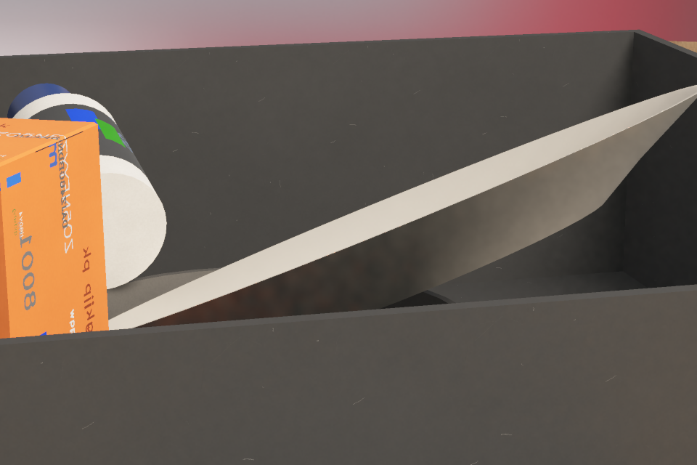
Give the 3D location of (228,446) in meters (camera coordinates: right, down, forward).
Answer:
(-0.032, 0.057, 0.569)

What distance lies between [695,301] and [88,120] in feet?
1.011

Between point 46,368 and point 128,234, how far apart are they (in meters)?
0.255

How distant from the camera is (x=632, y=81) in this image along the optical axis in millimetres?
1011

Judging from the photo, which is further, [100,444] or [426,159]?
[426,159]

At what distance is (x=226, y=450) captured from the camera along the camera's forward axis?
56.9cm

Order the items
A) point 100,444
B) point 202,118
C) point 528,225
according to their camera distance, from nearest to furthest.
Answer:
point 100,444 → point 528,225 → point 202,118

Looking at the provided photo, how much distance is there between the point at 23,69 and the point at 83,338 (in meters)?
0.397

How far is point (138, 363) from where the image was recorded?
0.556m

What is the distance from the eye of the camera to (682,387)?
0.604 m

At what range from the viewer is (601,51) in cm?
100.3

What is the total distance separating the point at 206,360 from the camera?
561 mm

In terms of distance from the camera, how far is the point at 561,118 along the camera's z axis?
3.301 ft

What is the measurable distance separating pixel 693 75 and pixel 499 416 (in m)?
0.393

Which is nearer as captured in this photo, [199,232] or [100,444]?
[100,444]

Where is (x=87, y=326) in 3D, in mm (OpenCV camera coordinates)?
(-77, 28, 635)

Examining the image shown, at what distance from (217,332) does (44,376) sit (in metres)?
0.046

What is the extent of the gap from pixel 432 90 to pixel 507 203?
0.344 m

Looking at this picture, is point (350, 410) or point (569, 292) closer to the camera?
point (350, 410)

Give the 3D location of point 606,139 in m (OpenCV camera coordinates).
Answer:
(0.078, -0.028, 0.648)

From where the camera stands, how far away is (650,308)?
0.595m

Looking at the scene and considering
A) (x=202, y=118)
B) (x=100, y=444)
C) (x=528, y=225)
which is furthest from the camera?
(x=202, y=118)

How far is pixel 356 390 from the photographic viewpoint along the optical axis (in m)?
0.575
